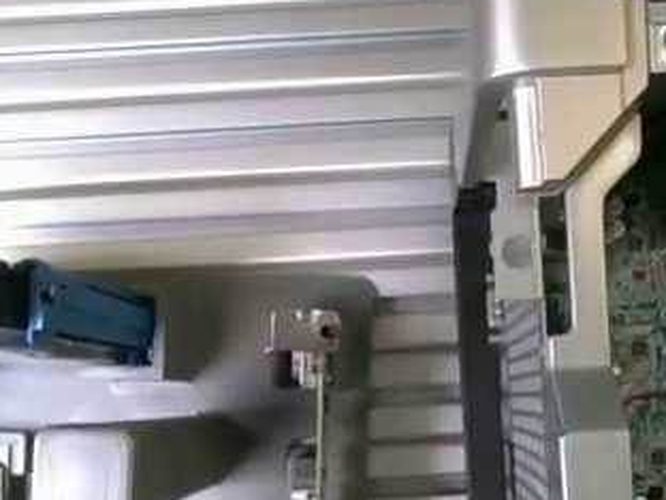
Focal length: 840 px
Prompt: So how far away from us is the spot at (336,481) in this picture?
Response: Approximately 36.1 cm

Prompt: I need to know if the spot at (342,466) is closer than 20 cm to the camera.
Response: No

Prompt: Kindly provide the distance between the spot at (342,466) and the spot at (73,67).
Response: Approximately 22.0 cm

